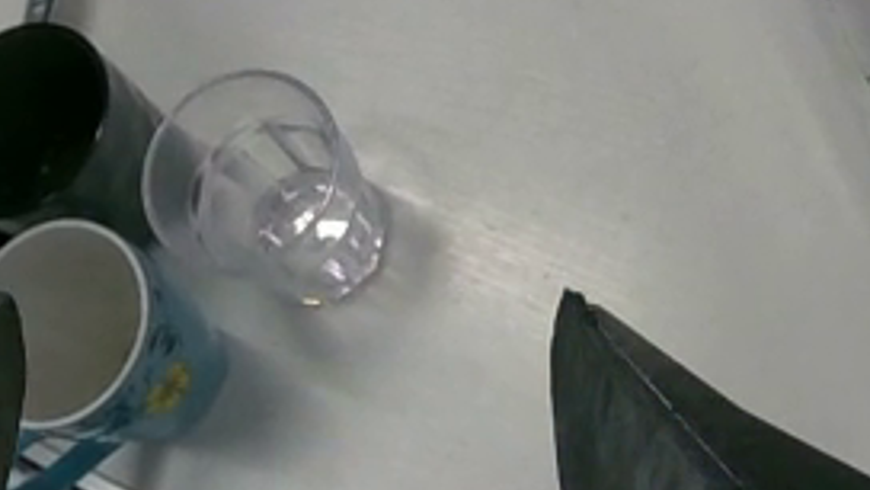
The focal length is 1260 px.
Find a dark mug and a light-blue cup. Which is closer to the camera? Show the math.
Dark mug: pixel (39, 132), depth ≈ 59.6 cm
Light-blue cup: pixel (91, 302), depth ≈ 50.9 cm
Depths: 50.9 < 59.6
Closer: light-blue cup
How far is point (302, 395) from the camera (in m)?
0.548
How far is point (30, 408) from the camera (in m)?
0.481
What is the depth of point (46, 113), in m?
0.591
